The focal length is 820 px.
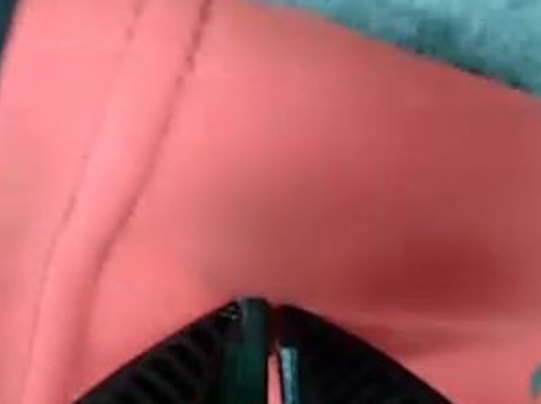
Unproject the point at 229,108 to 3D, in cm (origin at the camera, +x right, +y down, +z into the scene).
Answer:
(-0.6, -1.4, 11.8)

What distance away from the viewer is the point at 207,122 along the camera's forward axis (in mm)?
120

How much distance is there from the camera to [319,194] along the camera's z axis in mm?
124

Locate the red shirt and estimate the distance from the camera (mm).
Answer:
(462, 268), 123 mm

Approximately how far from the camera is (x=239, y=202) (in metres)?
0.126

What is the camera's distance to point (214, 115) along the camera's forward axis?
0.391ft

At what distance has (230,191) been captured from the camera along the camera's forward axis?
0.126 meters

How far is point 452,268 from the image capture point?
0.124 m

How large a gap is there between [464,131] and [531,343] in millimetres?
35

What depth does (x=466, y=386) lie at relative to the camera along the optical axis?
0.128 metres

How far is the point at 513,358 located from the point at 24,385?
81 mm

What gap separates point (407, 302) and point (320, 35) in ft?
0.143

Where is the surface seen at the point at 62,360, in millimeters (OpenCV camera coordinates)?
(-34, 26, 137)

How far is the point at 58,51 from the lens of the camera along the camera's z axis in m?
0.116

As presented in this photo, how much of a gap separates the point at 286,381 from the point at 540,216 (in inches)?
1.73
